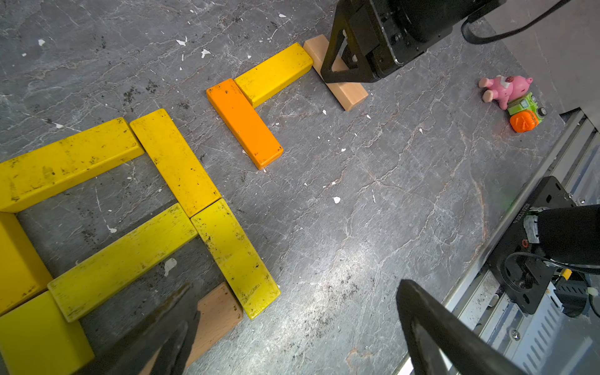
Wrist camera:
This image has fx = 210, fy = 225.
(1) How far apart are the fingertips and the yellow building block near column 267, row 78? Give it in centimetres.
Solution: Approximately 19.6 centimetres.
(2) What's the forward offset of the orange block near column 255, row 137 from the fingertips along the tool axis? Give it in centimetres.
Solution: Looks like 13.3 centimetres.
(3) to point at the toy pig how must the gripper move in left right and up down
Give it in centimetres.
Solution: Shift it 31.5 centimetres to the right and 5.9 centimetres up.
(4) With respect to the gripper, is the orange block near column 255, row 137 located on the left or on the right?
Solution: Looks like left.
